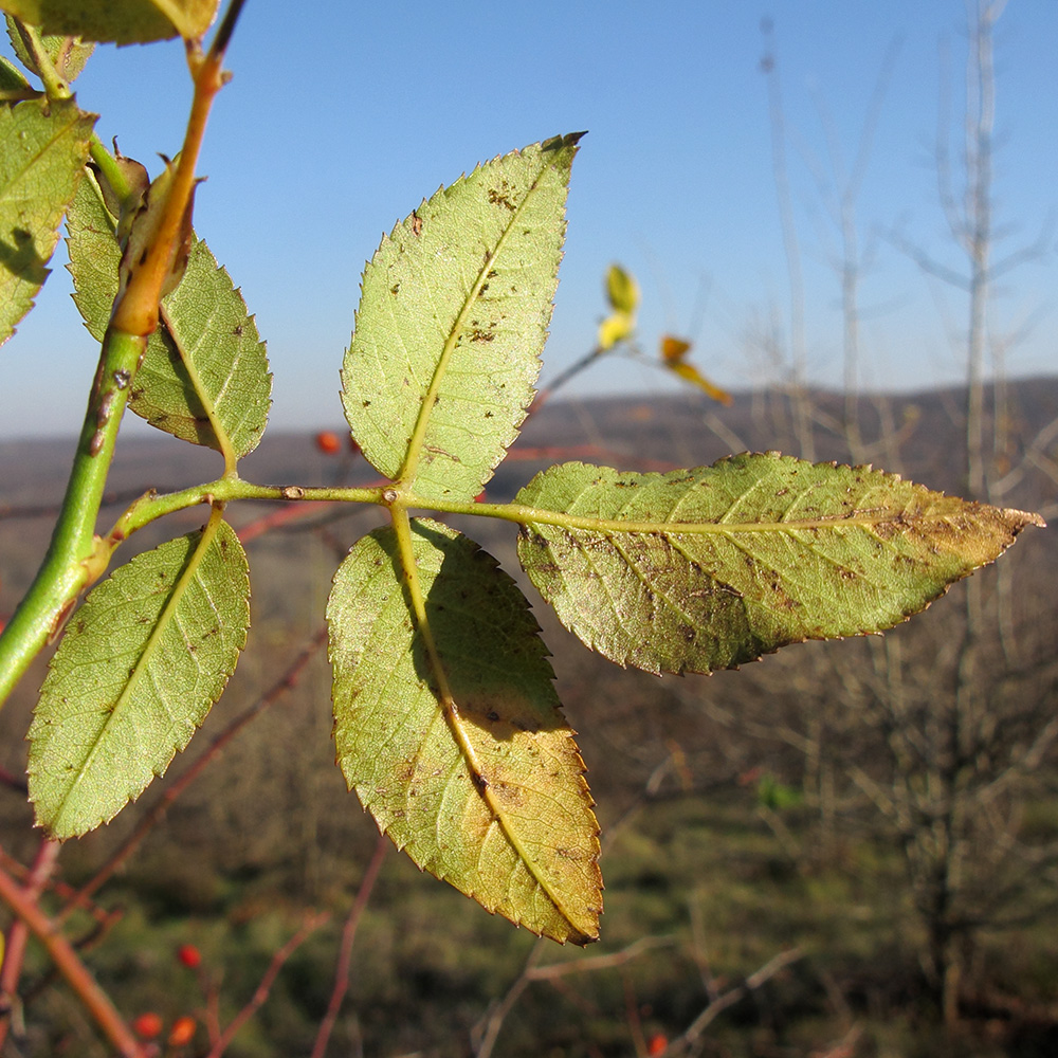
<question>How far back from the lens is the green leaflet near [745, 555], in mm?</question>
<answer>83 millimetres.</answer>
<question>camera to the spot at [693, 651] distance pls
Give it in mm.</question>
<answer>83 millimetres.</answer>
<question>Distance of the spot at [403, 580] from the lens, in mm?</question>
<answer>86 millimetres.</answer>
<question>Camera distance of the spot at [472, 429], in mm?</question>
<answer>92 millimetres.</answer>
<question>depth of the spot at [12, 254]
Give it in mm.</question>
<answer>80 millimetres.</answer>
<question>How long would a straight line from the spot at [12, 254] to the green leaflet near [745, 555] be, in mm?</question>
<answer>52 millimetres.</answer>
